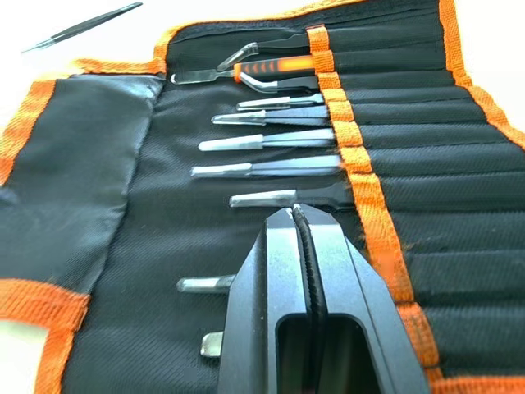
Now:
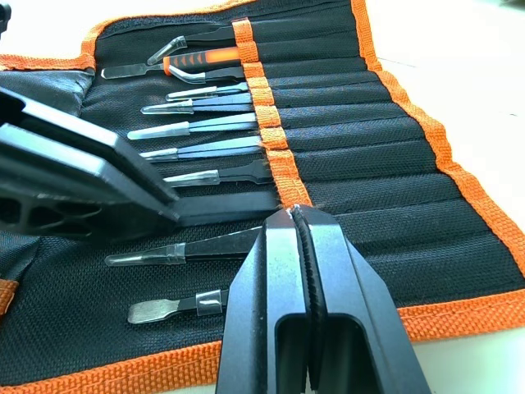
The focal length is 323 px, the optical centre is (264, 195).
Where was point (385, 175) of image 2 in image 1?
[484, 209]
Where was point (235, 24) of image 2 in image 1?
[310, 31]
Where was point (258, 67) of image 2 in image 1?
[334, 78]
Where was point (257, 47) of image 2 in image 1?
[334, 56]
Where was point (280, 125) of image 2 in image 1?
[361, 144]
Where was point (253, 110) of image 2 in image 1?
[330, 126]
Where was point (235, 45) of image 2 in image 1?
[309, 53]
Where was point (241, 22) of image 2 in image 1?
[317, 29]
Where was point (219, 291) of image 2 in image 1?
hidden
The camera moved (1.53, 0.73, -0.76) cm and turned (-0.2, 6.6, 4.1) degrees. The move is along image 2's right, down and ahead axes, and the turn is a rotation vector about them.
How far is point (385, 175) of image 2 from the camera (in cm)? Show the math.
In image 1: (484, 209)
Lens distortion: small
Corrected for the turn = (484, 209) rotated by (0.2, -6.6, -4.1) degrees = (434, 194)
Shift in x = 434 - 385 = 49 px
Pixels from centre = 434 - 264 = 170 px
Depth = (focal length * move right - pixels from centre * move ahead) / shift = (323 * 1.53 - 170 * (-0.76)) / 49 = (494.19 - (-129.2)) / 49 = 623.39 / 49 = 12.7 cm
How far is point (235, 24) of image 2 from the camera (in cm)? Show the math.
In image 1: (310, 31)
Lens distortion: small
Corrected for the turn = (310, 31) rotated by (0.2, -6.6, -4.1) degrees = (261, 29)
Shift in x = 261 - 235 = 26 px
Pixels from centre = 261 - 264 = -3 px
Depth = (focal length * move right - pixels from centre * move ahead) / shift = (323 * 1.53 - (-3) * (-0.76)) / 26 = (494.19 - 2.28) / 26 = 491.91 / 26 = 18.9 cm
